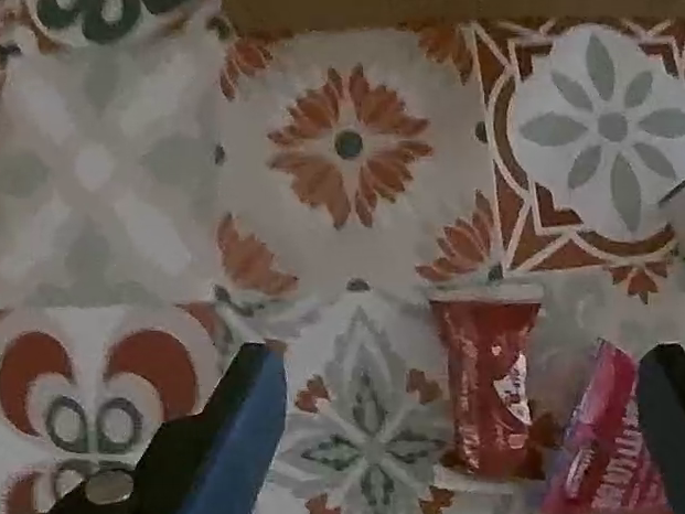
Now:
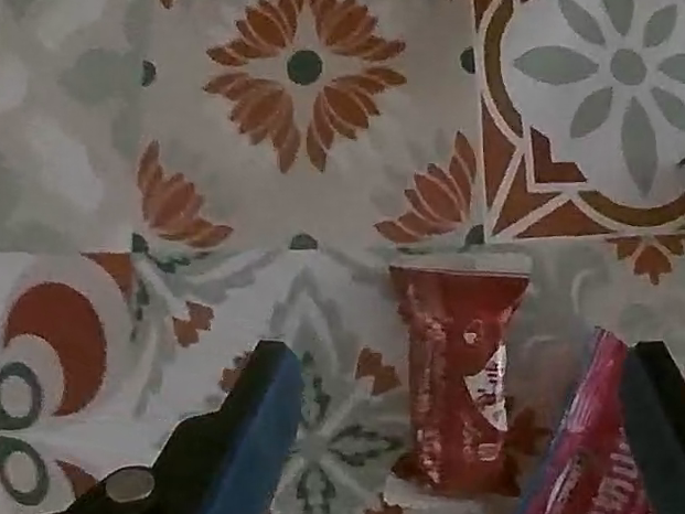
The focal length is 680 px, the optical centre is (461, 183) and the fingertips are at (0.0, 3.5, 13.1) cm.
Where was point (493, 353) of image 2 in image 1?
[515, 361]
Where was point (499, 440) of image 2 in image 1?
[524, 432]
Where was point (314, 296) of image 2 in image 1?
[369, 328]
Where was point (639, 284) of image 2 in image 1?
[631, 303]
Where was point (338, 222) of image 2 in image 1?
[385, 268]
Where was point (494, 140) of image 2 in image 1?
[506, 194]
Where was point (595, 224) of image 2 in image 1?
[592, 257]
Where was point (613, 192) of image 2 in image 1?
[606, 230]
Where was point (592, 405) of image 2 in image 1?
[599, 401]
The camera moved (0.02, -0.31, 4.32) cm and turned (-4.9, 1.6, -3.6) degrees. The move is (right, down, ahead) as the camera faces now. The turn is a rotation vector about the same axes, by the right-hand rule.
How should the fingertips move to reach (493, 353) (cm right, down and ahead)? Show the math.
Match in image 1: (515, 361)
Lens distortion: small
Corrected for the turn = (515, 361) rotated by (4.9, -1.6, 3.6) degrees = (486, 302)
Shift in y = 302 − 353 = -51 px
Pixels from centre = 302 − 183 = 119 px
Depth = (focal length × move down − pixels from centre × move ahead) / shift = (680 × (-0.31) − 119 × 4.32) / (-51) = (-210.8 − 514.08) / (-51) = -724.88 / (-51) = 14.2 cm
Right of the camera = (x − centre x) × depth / focal length = (493 − 461) × 14.2 / 680 = 0.7 cm
Down from the camera = (y − centre y) × depth / focal length = (353 − 183) × 14.2 / 680 = 3.5 cm
From the fingertips = (right, down, depth) − fingertips = (0.7, 3.5, 14.2) − (0.0, 3.5, 13.1) = (0.7, 0.0, 1.1) cm
Would closing now pinch that exact spot? maybe
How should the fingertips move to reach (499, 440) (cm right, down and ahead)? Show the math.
Match in image 1: (524, 432)
Lens distortion: small
Corrected for the turn = (524, 432) rotated by (4.9, -1.6, 3.6) degrees = (490, 370)
Shift in y = 370 − 440 = -70 px
Pixels from centre = 370 − 183 = 187 px
Depth = (focal length × move down − pixels from centre × move ahead) / shift = (680 × (-0.31) − 187 × 4.32) / (-70) = (-210.8 − 807.84) / (-70) = -1018.64 / (-70) = 14.6 cm
Right of the camera ≈ 0.9 cm
Down from the camera ≈ 5.8 cm
From the fingertips = (right, down, depth) − fingertips = (0.9, 5.8, 14.6) − (0.0, 3.5, 13.1) = (0.9, 2.3, 1.5) cm
Would closing now pinch that exact spot? no
